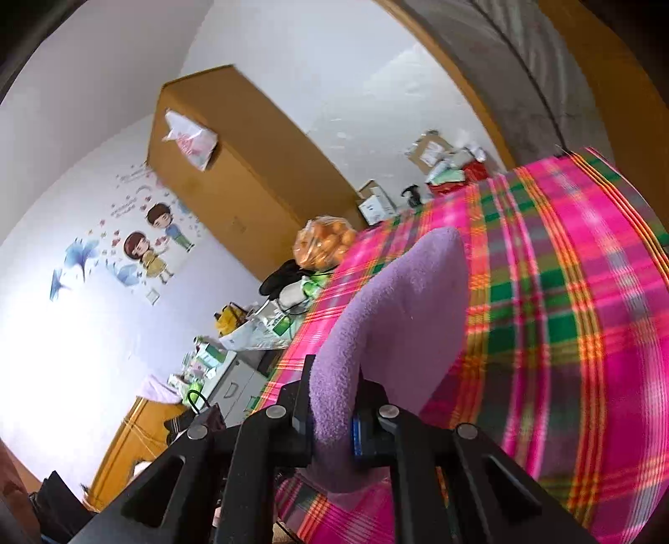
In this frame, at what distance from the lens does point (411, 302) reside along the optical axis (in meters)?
0.123

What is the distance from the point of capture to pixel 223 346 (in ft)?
5.263

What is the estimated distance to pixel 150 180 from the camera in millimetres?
1486

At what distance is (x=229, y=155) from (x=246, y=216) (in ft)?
1.355

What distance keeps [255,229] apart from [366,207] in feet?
2.310

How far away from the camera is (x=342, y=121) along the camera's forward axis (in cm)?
127.5

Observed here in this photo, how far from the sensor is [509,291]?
10.70 inches

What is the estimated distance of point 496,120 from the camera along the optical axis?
100.4 centimetres

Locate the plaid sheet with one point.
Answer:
(563, 334)

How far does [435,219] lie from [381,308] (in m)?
0.510

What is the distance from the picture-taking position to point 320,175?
144.3 centimetres

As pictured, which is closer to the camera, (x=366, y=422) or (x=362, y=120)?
(x=366, y=422)

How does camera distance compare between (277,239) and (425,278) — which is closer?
(425,278)

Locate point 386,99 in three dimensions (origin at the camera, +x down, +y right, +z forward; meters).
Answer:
(-1.044, 0.290, 1.063)

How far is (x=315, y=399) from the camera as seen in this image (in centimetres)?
8.1

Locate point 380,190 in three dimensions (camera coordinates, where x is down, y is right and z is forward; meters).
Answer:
(-0.652, 0.304, 1.506)

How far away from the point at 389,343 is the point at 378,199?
1.502 m

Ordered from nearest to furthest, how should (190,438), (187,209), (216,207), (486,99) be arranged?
(190,438) < (486,99) < (216,207) < (187,209)

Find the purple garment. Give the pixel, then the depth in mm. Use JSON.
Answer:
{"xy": [401, 301], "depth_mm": 120}
